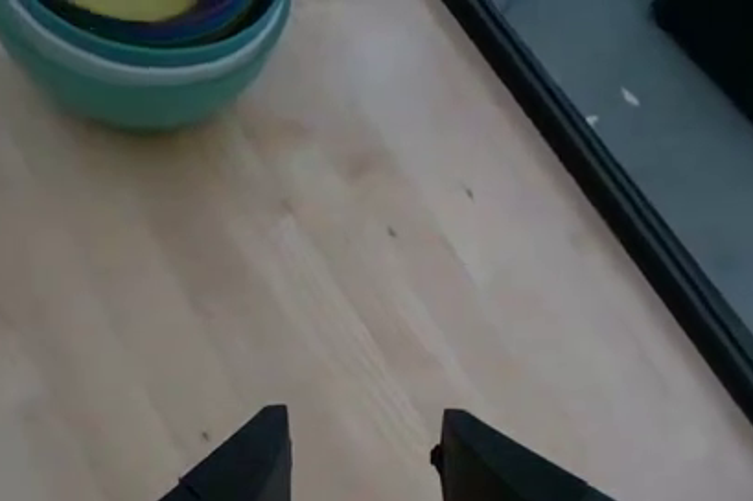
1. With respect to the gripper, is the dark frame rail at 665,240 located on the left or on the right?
right
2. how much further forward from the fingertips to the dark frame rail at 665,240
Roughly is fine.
approximately 33 cm
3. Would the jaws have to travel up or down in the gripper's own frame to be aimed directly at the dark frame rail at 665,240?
down
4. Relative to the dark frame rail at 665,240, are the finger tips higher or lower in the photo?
lower
